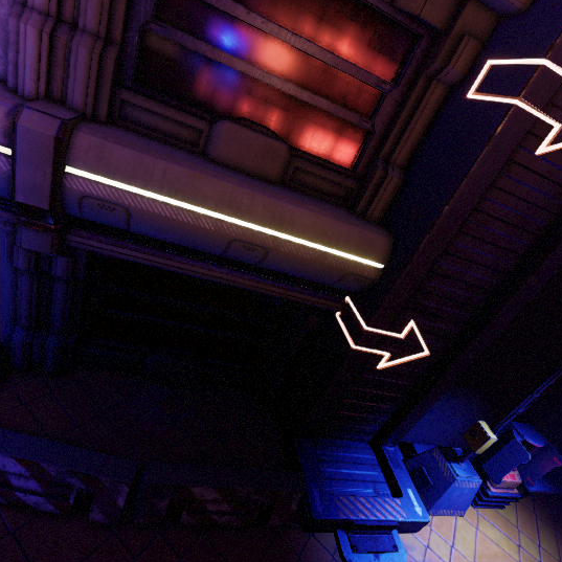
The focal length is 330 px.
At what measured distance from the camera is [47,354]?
586 cm

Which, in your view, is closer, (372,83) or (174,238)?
(174,238)

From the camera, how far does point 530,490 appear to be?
7816 mm

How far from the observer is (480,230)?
16.6 ft

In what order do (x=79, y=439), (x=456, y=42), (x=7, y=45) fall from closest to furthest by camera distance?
(x=7, y=45) → (x=456, y=42) → (x=79, y=439)

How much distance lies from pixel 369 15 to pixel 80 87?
3.88 meters

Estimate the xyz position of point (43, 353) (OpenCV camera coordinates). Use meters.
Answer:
(-4.36, 1.32, 5.96)

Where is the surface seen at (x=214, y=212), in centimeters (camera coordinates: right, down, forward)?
(-90, -91, 441)

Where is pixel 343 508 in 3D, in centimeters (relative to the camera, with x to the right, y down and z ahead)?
(107, 392, 586)

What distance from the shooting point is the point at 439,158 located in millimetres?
4833

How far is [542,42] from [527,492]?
9.07 metres

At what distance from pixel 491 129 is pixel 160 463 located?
20.4 feet

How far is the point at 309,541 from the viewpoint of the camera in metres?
5.60

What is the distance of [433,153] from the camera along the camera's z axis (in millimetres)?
4961

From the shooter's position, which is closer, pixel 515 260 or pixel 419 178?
pixel 419 178

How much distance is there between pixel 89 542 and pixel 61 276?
3756 mm

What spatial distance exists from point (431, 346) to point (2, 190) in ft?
22.7

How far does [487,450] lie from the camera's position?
7.65m

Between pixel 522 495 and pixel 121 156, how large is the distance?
10.8 meters

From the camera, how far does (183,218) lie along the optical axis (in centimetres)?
430

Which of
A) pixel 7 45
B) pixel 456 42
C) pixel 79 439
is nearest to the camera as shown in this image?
pixel 7 45

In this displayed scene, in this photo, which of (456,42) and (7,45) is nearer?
(7,45)

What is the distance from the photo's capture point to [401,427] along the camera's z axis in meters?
7.18
